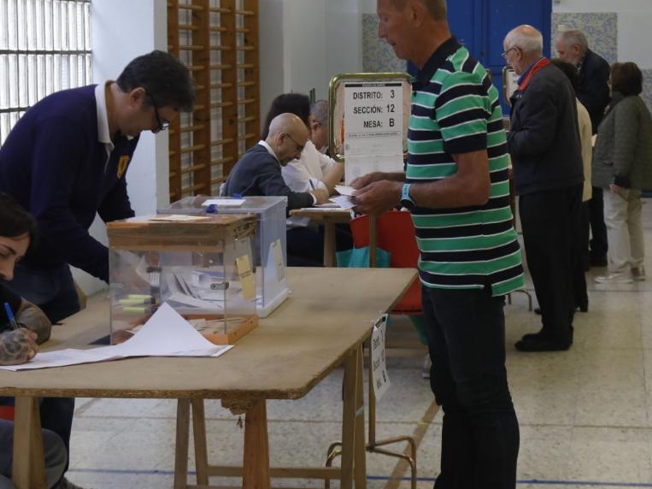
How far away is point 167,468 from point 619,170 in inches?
167

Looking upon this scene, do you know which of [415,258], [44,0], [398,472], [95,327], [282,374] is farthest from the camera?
[44,0]

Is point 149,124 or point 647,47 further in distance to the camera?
point 647,47

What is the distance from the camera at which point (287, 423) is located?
5006mm

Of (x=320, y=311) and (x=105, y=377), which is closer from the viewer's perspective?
(x=105, y=377)

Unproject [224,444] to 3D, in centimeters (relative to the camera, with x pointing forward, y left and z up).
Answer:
(472, 38, -75)

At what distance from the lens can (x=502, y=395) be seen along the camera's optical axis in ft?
11.1

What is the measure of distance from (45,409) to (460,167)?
57.7 inches

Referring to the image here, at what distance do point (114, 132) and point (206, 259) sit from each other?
0.83 meters

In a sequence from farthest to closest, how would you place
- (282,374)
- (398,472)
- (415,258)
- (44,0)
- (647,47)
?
(647,47) > (44,0) > (415,258) > (398,472) > (282,374)

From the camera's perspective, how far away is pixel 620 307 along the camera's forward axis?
7.33 metres

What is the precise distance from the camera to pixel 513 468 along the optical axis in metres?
3.41

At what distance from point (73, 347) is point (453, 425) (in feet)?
3.62

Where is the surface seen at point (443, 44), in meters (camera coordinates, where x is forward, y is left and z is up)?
(3.28, -0.31, 0.52)

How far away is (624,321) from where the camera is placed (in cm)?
691

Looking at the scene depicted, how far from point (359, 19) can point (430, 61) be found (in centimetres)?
1091

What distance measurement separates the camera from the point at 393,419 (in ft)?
16.6

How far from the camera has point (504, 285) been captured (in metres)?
3.29

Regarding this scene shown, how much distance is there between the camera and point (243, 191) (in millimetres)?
5862

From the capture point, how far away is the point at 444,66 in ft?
10.6

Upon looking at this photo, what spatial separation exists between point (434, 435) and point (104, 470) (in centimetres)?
125

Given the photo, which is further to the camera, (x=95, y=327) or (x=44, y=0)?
(x=44, y=0)

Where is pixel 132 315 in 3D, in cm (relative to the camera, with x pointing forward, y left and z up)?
(314, 48, -18)
